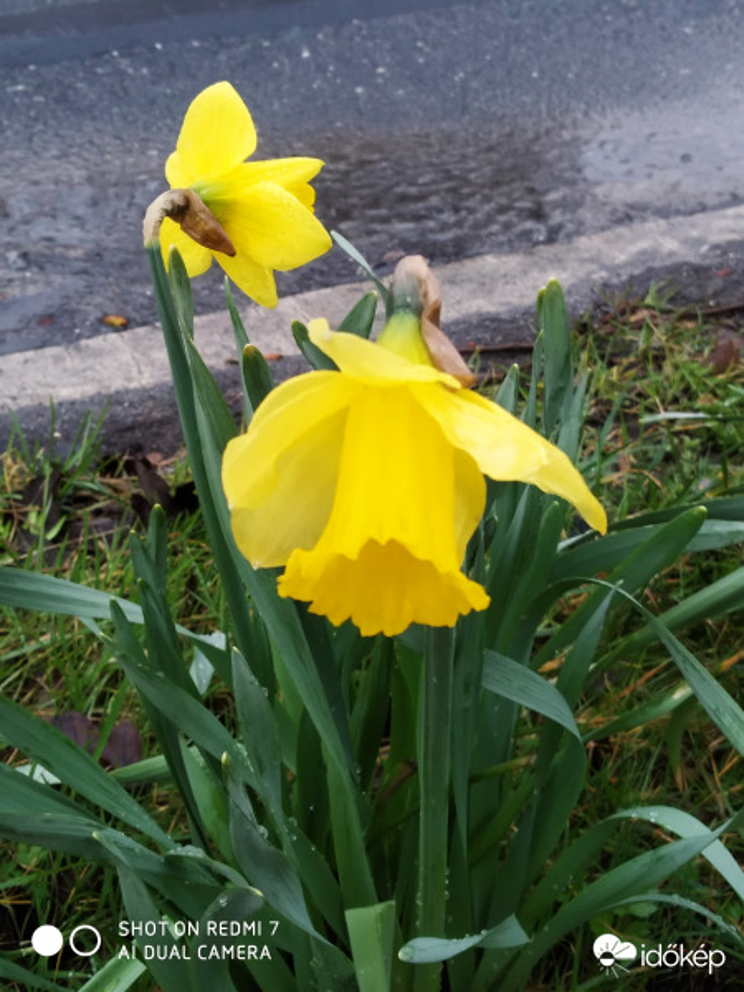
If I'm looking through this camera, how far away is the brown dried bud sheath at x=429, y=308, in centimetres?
37cm
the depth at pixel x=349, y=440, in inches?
14in
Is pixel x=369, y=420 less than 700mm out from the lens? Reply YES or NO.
YES
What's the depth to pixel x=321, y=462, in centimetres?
38cm
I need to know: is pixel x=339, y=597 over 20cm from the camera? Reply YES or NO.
YES
